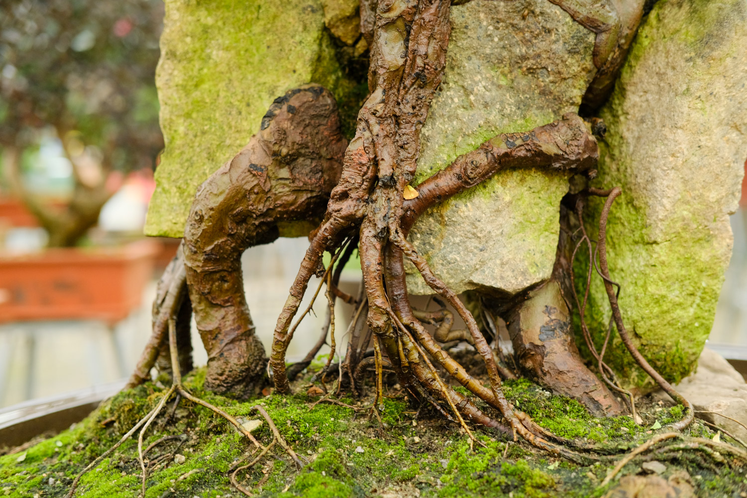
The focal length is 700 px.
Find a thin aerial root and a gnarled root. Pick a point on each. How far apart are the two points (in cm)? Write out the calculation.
Thin aerial root: at (619, 316), depth ≈ 35.4 cm
Gnarled root: at (238, 225), depth ≈ 36.7 cm
Gap in the image plane ≈ 20.2 cm
Depth gap = 36.7 − 35.4 = 1.3 cm
Distance = √(gap in the image plane² + depth gap²) = √(20.2² + 1.3²) = 20.2 cm
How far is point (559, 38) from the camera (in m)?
0.342
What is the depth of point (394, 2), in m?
0.325
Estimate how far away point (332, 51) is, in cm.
39.2
